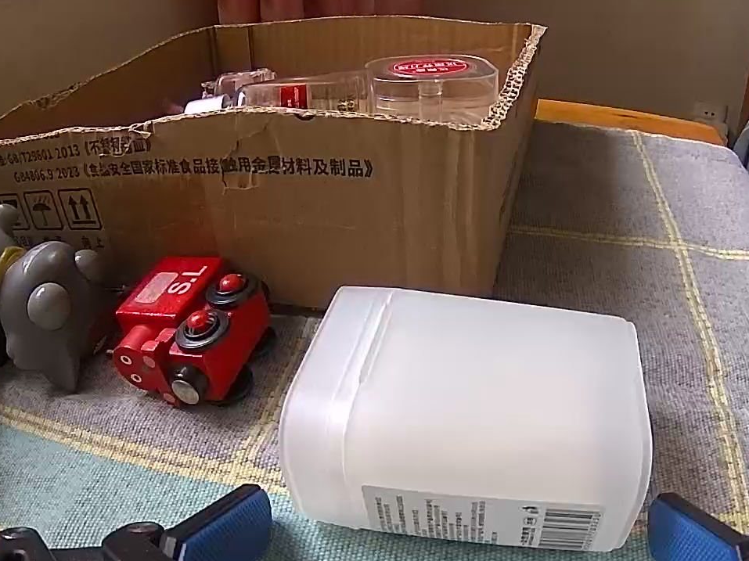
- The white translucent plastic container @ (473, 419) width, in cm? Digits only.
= 8.3
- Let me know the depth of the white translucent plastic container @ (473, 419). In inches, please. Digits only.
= 5.0
